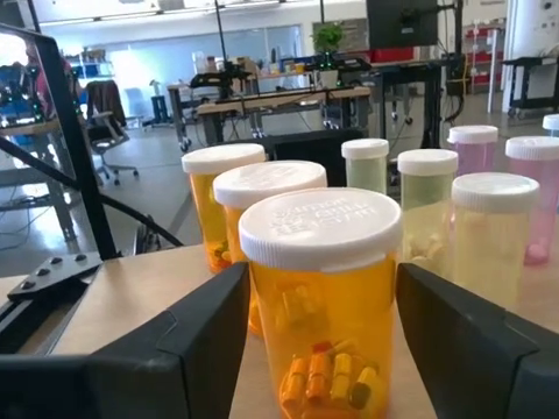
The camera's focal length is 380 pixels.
- Which sits in front relative to the camera, pixel column 231, row 77 or pixel column 557, row 155?
= pixel column 557, row 155
- For this image, determine the depth of pixel column 512, row 265. (in metres)
= 0.14
- I want to know how far pixel column 183, row 44 is from the camera. (in metres)
= 4.73
- Is pixel column 380, row 143 nearer to the point the photo was taken from than pixel column 113, row 27? (yes/no)
= yes
- Where along the depth axis is pixel column 290, row 28, counting from the camera (metres)?
= 4.37
